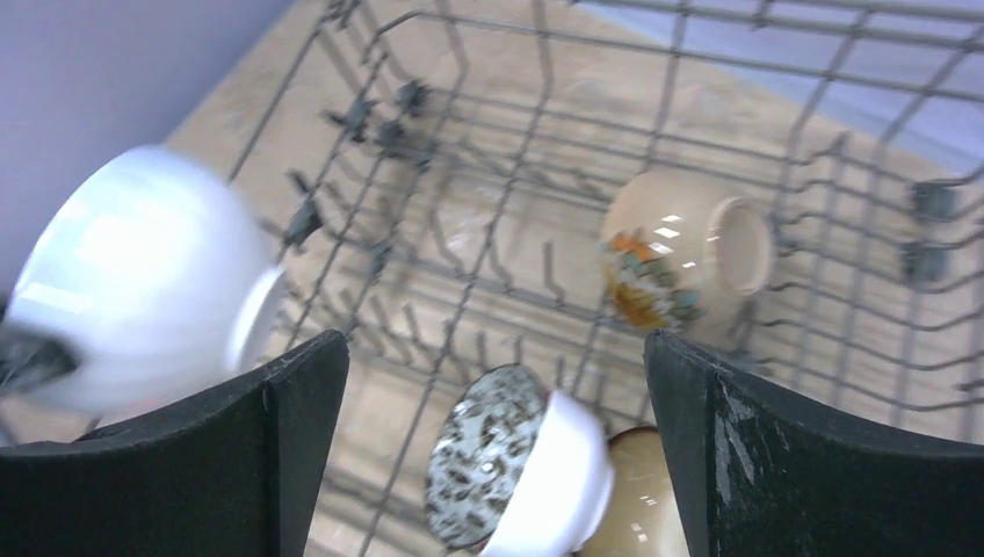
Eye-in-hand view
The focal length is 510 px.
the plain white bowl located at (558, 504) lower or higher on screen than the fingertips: Lower.
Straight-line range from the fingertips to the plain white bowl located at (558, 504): 15.5 cm.
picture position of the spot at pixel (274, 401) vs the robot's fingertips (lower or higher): Lower.
